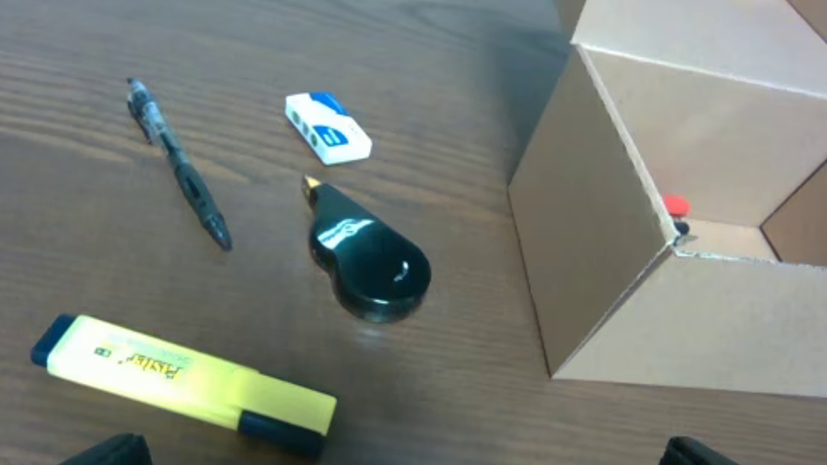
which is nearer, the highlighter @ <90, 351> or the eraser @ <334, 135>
highlighter

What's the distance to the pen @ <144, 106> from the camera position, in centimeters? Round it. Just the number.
31

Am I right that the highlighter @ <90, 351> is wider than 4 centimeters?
no

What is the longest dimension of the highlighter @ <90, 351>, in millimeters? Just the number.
114

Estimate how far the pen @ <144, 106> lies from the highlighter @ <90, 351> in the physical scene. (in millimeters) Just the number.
162

